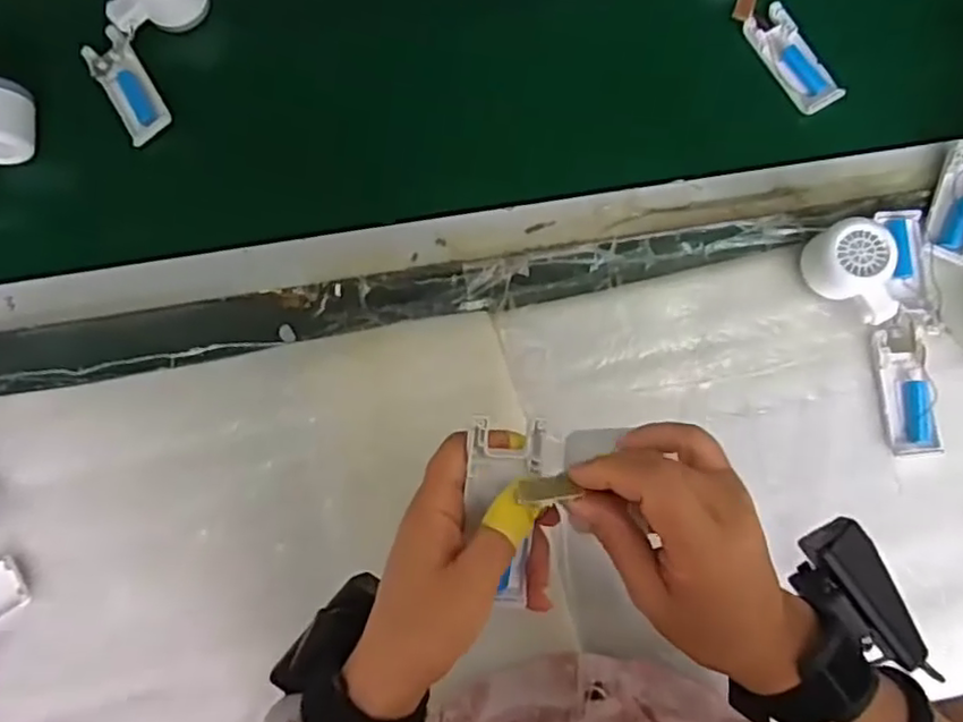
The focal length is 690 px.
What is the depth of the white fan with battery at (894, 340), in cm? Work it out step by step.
Edge pixels: (870, 217), (896, 455)
True size: about 19.4 cm
Apparent size = sqrt((896 - 870)^2 + (455 - 217)^2) = 239 px
Distance = focal length * true size / apparent size = 690 * 19.4 / 239 = 56.0 cm
